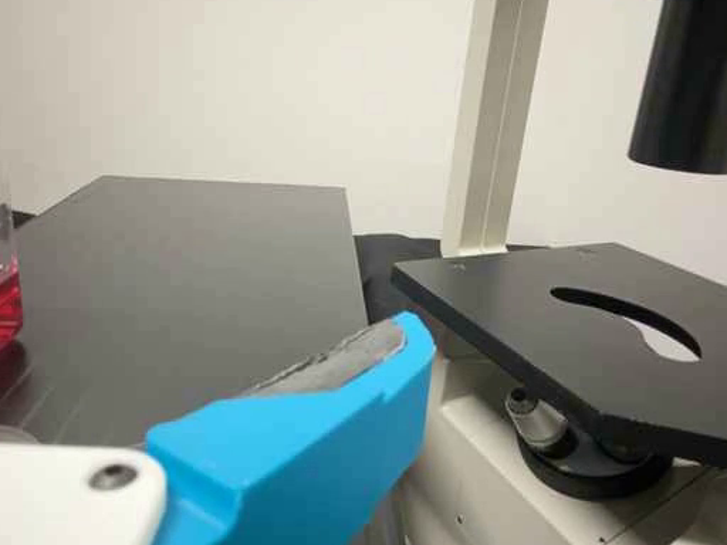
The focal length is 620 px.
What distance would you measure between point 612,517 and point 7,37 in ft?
3.40

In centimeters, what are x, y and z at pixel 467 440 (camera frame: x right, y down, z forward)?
(5.9, 9.6, 36.0)

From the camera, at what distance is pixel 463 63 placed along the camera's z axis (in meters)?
0.98

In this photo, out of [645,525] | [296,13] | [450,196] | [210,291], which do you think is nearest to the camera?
[645,525]

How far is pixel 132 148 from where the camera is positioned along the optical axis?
1001mm

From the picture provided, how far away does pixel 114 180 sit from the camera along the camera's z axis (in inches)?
23.29

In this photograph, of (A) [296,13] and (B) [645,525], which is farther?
(A) [296,13]

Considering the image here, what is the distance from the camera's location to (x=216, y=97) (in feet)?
3.21

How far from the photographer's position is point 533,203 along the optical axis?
3.438 ft

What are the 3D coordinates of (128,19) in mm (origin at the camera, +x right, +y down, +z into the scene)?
(-361, -390, 931)

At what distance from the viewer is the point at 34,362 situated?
276 millimetres

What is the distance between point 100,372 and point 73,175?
33.66 inches

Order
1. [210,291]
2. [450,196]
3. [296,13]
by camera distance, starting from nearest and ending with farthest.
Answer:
[210,291]
[450,196]
[296,13]

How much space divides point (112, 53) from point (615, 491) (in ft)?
3.07

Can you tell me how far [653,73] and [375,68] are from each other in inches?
29.45

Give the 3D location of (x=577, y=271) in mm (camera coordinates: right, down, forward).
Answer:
(126, -1, 372)

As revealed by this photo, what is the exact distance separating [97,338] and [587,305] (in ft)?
0.83

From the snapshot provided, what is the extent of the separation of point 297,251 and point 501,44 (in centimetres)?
19.0

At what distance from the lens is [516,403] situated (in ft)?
0.98

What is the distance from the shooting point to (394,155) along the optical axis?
1022mm

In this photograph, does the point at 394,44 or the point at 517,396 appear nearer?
the point at 517,396

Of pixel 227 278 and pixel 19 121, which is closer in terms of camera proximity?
pixel 227 278

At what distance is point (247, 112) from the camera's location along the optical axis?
0.99 metres
